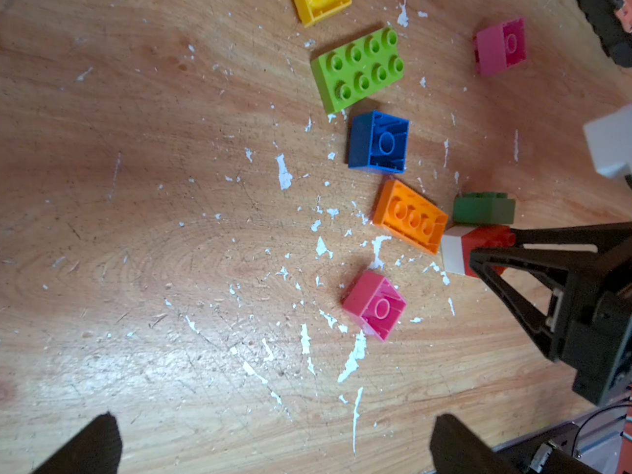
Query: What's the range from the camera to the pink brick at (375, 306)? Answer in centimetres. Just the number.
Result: 22.6
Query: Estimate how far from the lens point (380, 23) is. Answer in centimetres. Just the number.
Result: 23.3
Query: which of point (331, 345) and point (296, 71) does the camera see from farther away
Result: point (331, 345)
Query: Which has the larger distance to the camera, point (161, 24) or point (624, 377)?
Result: point (624, 377)
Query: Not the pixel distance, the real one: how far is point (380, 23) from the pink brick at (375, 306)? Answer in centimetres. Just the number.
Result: 17.8
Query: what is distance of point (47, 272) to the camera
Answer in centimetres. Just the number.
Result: 13.5
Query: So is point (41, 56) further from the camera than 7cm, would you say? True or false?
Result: True.
